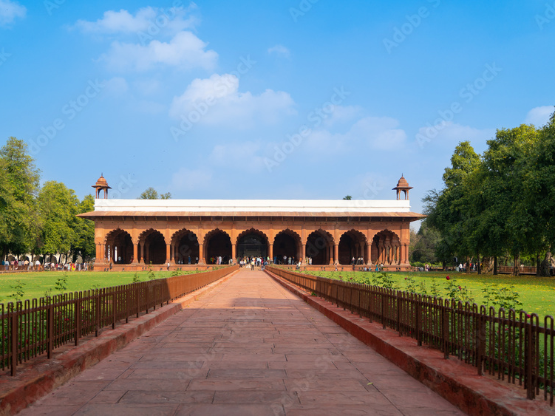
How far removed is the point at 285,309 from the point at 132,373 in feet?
23.0

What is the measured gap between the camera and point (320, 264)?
1918 inches

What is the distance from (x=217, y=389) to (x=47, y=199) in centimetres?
4935

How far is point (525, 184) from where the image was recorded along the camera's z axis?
2441 cm

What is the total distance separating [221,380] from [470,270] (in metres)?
44.2

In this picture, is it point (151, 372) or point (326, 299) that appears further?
point (326, 299)

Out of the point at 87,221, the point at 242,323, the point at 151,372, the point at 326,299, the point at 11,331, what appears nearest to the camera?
the point at 11,331

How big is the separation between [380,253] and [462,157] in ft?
50.6

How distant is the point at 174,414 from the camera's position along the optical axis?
12.9ft

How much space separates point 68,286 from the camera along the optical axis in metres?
19.9

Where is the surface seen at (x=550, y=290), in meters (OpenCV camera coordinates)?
(9.51, 2.88, 17.95)

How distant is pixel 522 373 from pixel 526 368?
0.25m

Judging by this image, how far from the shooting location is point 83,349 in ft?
18.9

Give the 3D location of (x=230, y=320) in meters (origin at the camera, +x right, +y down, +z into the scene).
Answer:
(-0.93, 2.21, 9.85)

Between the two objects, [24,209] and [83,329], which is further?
[24,209]

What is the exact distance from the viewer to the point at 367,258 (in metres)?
48.1

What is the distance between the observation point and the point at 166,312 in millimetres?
10192

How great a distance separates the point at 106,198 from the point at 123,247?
7.73 metres

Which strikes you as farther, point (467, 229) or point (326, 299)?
point (467, 229)

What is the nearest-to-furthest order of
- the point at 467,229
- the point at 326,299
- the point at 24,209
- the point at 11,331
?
the point at 11,331
the point at 326,299
the point at 467,229
the point at 24,209

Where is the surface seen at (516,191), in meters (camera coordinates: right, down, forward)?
(12.58, -0.90, 27.14)

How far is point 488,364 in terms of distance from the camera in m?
4.75

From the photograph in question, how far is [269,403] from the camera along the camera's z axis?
4259 millimetres
